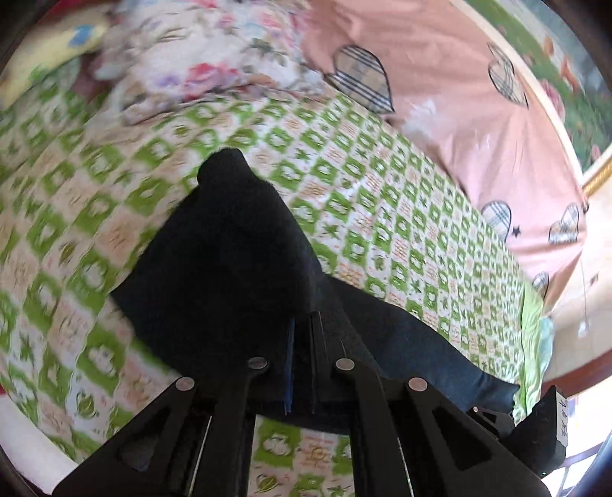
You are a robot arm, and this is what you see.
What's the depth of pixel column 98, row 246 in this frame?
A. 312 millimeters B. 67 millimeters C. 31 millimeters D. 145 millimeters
D
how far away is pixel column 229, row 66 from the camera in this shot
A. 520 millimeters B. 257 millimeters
B
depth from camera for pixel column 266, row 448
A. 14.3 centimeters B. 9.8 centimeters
A
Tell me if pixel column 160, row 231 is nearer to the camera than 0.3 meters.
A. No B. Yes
B
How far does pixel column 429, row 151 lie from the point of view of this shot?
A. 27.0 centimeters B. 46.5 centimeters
B
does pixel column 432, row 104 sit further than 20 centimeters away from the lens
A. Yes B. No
A
